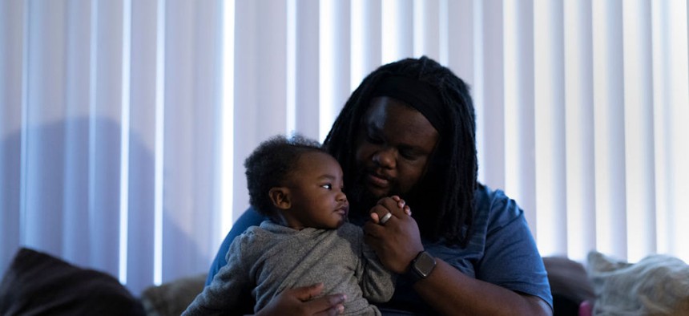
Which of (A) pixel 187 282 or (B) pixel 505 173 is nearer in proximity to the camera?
(A) pixel 187 282

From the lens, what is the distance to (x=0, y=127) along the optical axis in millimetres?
2926

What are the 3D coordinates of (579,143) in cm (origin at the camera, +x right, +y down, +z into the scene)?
(85, -5, 302)

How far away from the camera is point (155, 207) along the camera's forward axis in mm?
2916

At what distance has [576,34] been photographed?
3014 mm

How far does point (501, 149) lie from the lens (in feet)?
9.72

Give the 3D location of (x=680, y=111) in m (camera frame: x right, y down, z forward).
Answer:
(1.22, -0.17, 3.04)

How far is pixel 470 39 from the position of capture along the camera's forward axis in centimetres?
296

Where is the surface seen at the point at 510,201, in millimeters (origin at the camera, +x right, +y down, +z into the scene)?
(419, 110, 2111)

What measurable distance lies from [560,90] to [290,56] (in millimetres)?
973

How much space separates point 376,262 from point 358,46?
133 cm

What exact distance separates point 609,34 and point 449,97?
1240 mm

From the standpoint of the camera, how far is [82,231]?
292cm

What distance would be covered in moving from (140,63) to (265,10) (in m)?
0.47

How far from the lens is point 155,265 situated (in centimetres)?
294

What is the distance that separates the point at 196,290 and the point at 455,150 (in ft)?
3.05

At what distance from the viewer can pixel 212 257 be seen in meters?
2.91

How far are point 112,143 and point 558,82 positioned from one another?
159 cm

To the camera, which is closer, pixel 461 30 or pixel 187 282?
pixel 187 282

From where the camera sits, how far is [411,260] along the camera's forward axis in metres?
1.74
